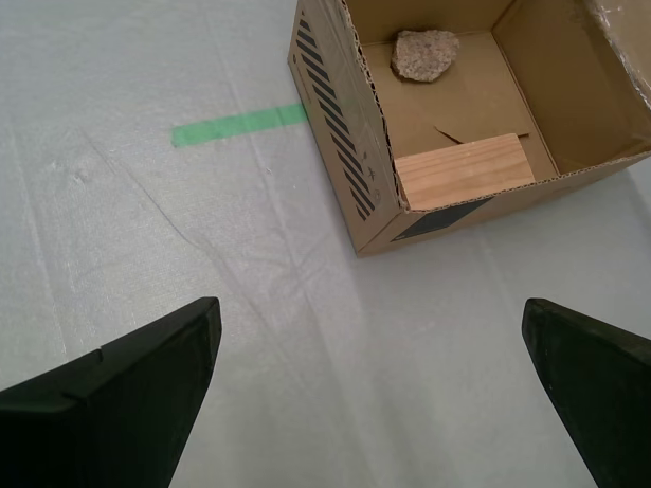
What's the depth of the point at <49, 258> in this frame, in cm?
The depth of the point at <49, 258> is 28.8 centimeters.
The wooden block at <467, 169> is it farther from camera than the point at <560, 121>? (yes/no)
no
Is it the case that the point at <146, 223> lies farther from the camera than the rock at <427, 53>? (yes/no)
no
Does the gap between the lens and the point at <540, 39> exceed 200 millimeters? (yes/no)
yes
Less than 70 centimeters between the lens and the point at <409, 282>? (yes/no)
yes
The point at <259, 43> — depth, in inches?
The point at <259, 43> has a depth from the camera of 14.4 inches.
